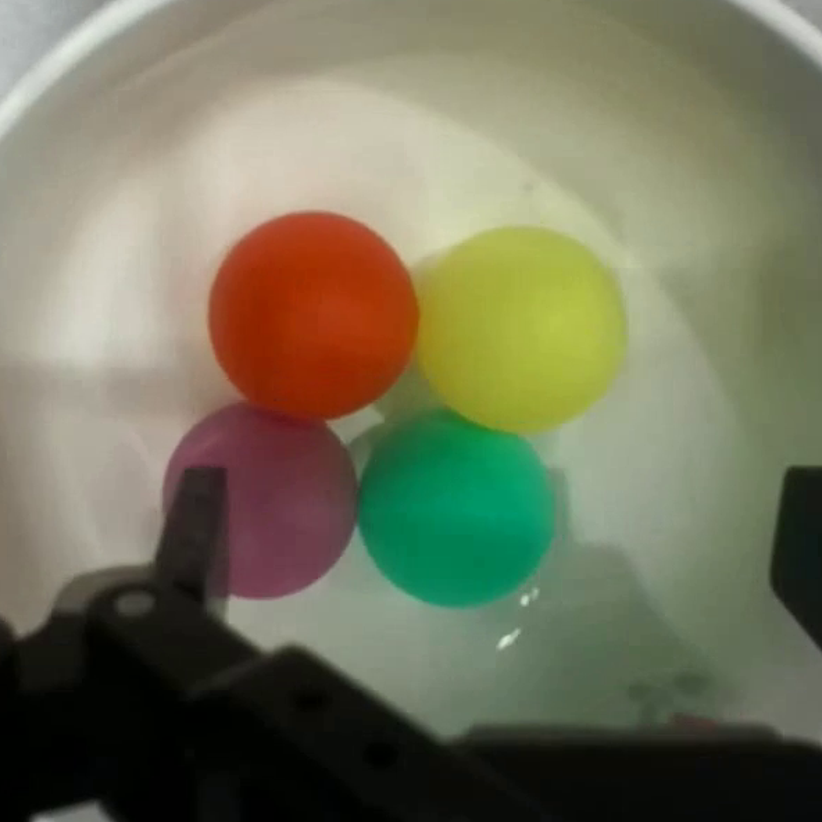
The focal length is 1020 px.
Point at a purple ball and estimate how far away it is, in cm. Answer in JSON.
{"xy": [286, 460], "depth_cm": 19.5}
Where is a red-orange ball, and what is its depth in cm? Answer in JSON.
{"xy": [311, 296], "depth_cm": 17.9}
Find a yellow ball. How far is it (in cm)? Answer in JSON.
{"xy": [521, 296], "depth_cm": 18.5}
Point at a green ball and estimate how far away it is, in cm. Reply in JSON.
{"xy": [453, 495], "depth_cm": 19.6}
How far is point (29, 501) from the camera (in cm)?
19.4
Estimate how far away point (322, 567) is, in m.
0.203
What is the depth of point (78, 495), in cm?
20.7
